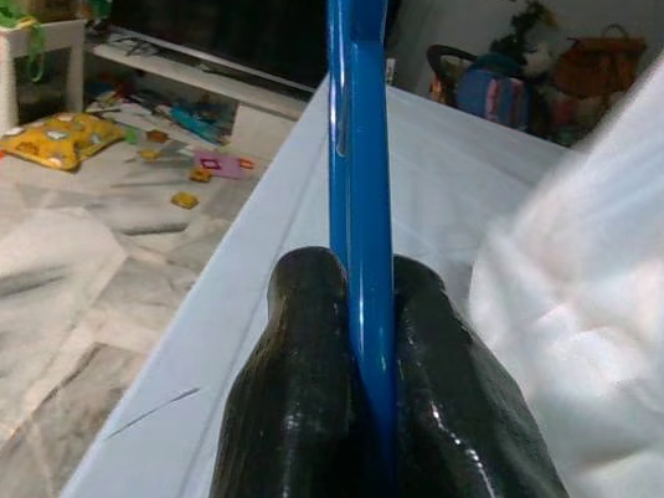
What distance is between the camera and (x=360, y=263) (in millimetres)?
76

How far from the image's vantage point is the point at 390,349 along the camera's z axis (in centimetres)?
7.0

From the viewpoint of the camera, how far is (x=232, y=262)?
252mm

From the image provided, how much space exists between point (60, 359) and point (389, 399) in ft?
3.735

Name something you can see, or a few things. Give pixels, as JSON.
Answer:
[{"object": "hanger", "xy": [360, 129]}]

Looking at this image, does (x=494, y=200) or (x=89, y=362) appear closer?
(x=494, y=200)

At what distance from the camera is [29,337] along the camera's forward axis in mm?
1056

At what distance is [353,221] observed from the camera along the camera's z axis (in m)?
0.081

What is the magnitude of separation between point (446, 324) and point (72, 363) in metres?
1.136

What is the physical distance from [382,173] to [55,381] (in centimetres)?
109.2

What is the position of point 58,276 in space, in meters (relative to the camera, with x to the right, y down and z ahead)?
(-0.674, 0.068, 1.235)

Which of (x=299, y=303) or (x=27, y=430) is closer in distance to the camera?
(x=299, y=303)

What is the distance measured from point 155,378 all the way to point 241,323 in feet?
0.151

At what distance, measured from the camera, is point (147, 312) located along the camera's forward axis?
4.016 feet

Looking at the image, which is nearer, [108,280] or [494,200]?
[494,200]

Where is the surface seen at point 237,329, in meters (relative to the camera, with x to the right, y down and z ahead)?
(-0.039, 0.034, 0.210)

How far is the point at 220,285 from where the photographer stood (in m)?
0.233

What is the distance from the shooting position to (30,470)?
838 mm
